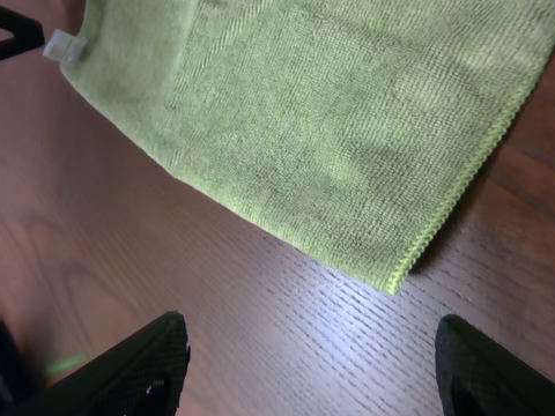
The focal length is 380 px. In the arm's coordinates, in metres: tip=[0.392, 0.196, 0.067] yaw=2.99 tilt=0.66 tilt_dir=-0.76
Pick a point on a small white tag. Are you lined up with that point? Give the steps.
Small white tag: at (64, 47)
Going straight down, the gripper lands at: (392, 289)
Gap right in the image ≈ -0.259 m
Gap up in the image ≈ 0.140 m
Image right, in the arm's axes = (cos(yaw), sin(yaw)) = (cos(2.99), sin(2.99)) = (-0.989, 0.151)
Image up, in the arm's axes = (-sin(yaw), cos(yaw)) = (-0.151, -0.989)
Move = gap right × image right + gap up × image up = -0.259 × (-0.989, 0.151) + 0.140 × (-0.151, -0.989) = (0.235, -0.178) m
New position = tip + move = (0.392, 0.196) + (0.235, -0.178) = (0.627, 0.018) m
Length of the move = √(0.235² + (-0.178)²) = 0.295 m
Lined up (within 0.02 m)? 0.295 ≥ 0.02, so no
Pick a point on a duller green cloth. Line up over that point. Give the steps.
Duller green cloth: at (324, 109)
Going straight down, the gripper lands at: (392, 289)
Gap right in the image ≈ -0.038 m
Gap up in the image ≈ 0.074 m
Image right, in the arm's axes = (cos(yaw), sin(yaw)) = (cos(2.99), sin(2.99)) = (-0.989, 0.151)
Image up, in the arm's axes = (-sin(yaw), cos(yaw)) = (-0.151, -0.989)
Move = gap right × image right + gap up × image up = -0.038 × (-0.989, 0.151) + 0.074 × (-0.151, -0.989) = (0.026, -0.079) m
New position = tip + move = (0.392, 0.196) + (0.026, -0.079) = (0.418, 0.117) m
Length of the move = √(0.026² + (-0.079)²) = 0.083 m
Lined up already (within 0.02 m)? 0.083 ≥ 0.02, so no
